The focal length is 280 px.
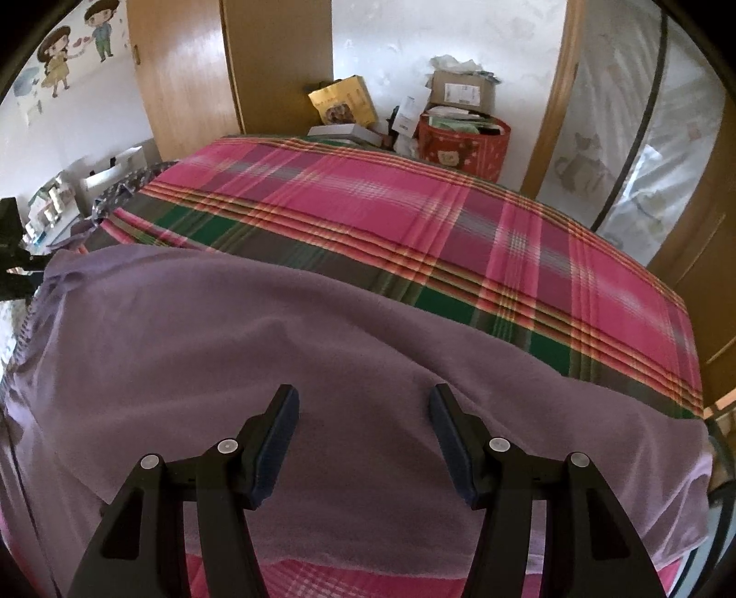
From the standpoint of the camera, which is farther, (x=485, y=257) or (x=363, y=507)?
(x=485, y=257)

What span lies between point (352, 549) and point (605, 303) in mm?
255

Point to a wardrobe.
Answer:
(183, 77)

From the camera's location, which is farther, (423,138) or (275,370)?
(423,138)

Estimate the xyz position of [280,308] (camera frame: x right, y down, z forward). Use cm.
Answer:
(-5.0, -0.5, 15.9)

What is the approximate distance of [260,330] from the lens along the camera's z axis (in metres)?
0.149

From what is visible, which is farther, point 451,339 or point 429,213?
point 429,213

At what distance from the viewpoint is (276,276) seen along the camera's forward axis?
17.0 centimetres

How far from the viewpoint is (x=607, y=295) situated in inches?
7.34

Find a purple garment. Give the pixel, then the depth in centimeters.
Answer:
(229, 331), 15.1 centimeters

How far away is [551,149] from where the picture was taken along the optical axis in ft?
2.533

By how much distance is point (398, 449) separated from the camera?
11.5 cm

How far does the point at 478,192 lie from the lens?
25.2cm

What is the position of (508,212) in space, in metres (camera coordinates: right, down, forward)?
(0.136, -0.100, 0.237)

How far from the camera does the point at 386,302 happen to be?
0.161 m

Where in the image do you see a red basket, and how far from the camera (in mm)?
(465, 137), 723 mm

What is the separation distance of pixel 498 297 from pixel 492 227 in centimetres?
7.9

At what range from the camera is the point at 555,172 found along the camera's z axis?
1.012 m

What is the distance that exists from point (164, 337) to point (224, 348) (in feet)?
0.169

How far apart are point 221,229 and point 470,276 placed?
0.685 ft
